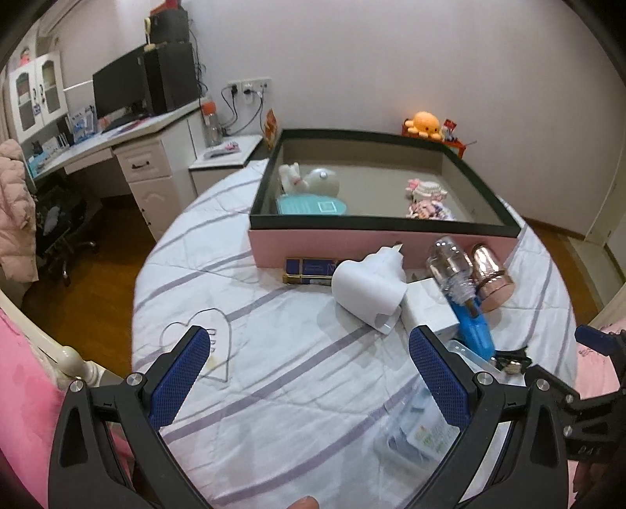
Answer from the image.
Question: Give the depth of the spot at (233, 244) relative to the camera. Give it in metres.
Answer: Its depth is about 0.24 m.

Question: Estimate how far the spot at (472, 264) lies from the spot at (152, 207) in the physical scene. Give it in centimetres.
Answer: Roughly 128 cm.

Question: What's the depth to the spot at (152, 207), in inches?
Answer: Estimated at 40 in.

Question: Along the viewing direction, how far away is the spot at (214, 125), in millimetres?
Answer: The spot at (214, 125) sits about 1107 mm away.

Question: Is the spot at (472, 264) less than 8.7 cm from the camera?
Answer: Nope

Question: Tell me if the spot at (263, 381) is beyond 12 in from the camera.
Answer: Nope

